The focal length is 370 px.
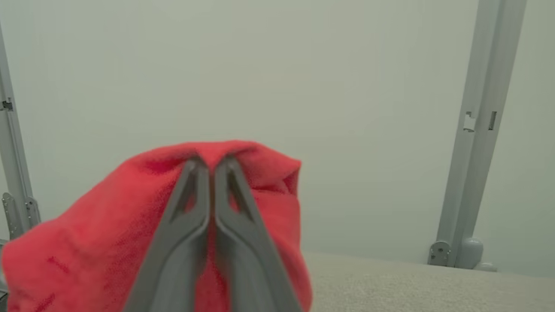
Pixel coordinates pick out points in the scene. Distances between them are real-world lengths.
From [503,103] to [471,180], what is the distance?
149 mm

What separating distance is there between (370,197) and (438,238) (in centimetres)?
15.8

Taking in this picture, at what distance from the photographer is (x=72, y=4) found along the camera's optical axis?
69.0 cm

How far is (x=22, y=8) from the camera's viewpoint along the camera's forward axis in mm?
696

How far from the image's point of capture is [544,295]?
1.569ft

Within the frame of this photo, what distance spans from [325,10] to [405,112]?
23.6cm

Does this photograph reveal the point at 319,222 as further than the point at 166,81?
Yes

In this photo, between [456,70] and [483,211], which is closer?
[456,70]

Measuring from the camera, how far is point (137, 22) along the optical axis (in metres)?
0.696

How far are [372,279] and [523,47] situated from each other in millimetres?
488

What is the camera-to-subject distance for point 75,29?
2.321ft

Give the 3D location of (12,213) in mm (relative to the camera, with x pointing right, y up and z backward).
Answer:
(-711, -160, -876)

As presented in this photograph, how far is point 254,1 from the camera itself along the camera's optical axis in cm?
67.3

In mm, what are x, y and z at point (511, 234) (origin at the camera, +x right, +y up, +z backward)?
(442, -150, -806)

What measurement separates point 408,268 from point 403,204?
0.927 ft

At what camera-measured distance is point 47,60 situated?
73.4 centimetres

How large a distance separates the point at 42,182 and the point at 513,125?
101.7 cm

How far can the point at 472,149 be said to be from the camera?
0.752 m

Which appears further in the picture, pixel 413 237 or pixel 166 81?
pixel 413 237

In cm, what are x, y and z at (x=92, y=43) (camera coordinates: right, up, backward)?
(-38.9, 24.0, -71.6)

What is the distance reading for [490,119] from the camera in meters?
0.730
